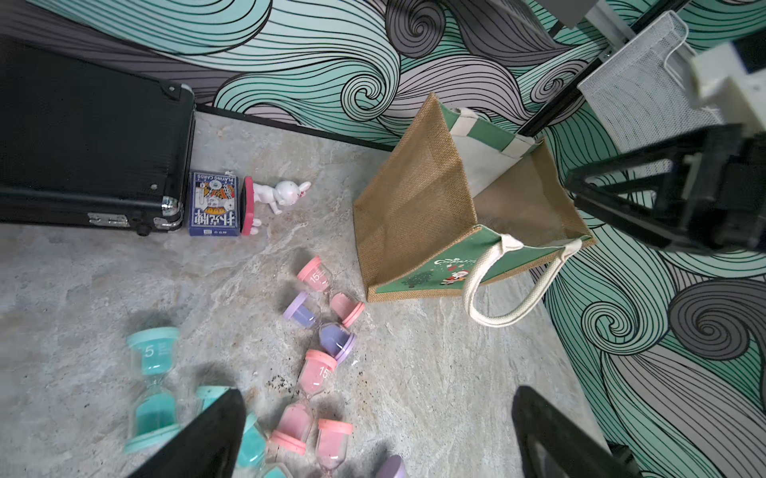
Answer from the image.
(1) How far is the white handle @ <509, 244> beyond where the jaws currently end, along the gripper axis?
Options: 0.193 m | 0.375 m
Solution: 0.193 m
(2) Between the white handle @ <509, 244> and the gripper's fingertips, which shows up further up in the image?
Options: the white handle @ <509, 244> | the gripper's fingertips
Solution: the white handle @ <509, 244>
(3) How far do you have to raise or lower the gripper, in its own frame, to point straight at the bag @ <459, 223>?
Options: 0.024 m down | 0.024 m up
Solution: 0.024 m down
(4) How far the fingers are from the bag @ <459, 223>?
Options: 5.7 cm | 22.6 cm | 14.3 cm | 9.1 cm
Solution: 22.6 cm
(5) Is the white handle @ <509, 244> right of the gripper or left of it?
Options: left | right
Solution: right
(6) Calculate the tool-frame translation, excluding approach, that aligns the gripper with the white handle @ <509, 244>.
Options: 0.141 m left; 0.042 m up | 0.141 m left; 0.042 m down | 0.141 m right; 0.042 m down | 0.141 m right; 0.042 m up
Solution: 0.141 m right; 0.042 m down
